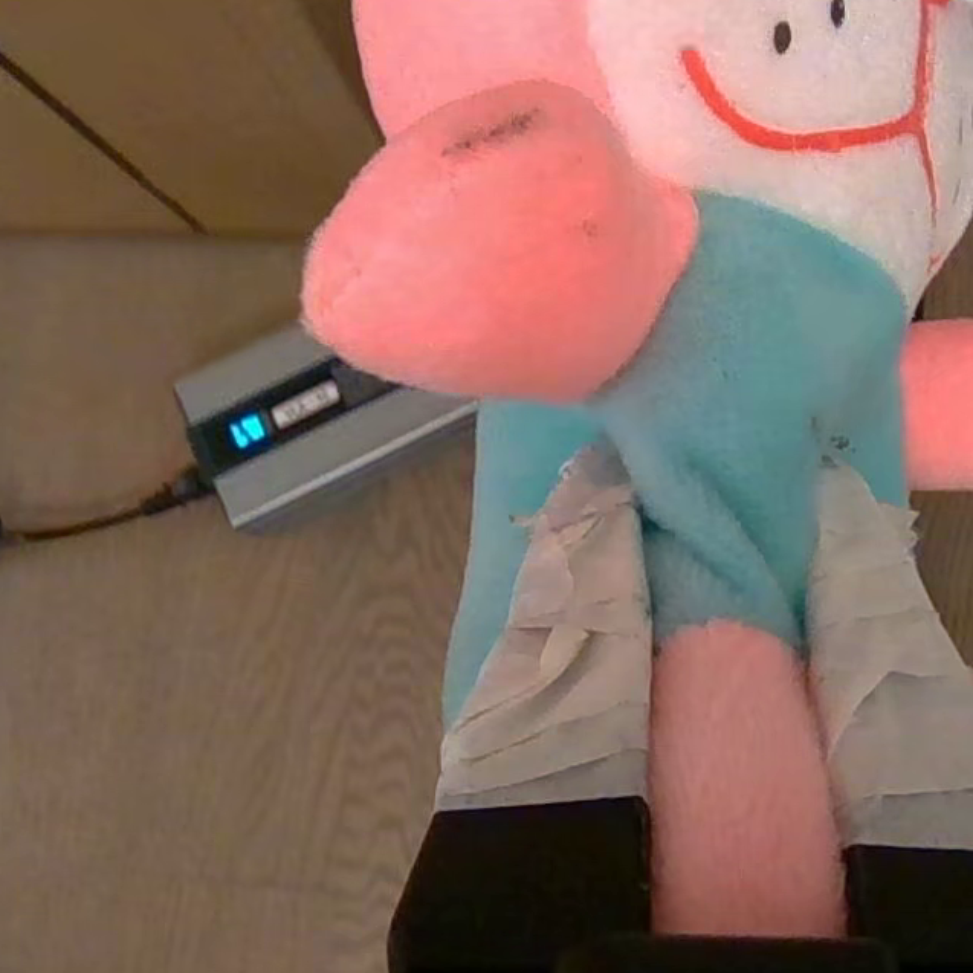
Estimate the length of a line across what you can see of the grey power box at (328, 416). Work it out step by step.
Physical size ≈ 10.6 cm
Edge pixels: (284, 330), (362, 481)
Size in pixels = sqrt((362 - 284)^2 + (481 - 330)^2) = 170 px
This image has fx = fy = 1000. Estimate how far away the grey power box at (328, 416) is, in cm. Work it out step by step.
Distance from the camera = focal length * physical size / size in pixels = 1000 * 10.6 / 170 = 62.4 cm
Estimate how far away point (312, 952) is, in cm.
62.8
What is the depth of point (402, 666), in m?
0.643
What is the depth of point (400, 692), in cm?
64.1
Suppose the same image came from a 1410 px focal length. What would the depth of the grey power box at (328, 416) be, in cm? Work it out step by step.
Distance from the camera = focal length * physical size / size in pixels = 1410 * 10.6 / 170 = 87.9 cm
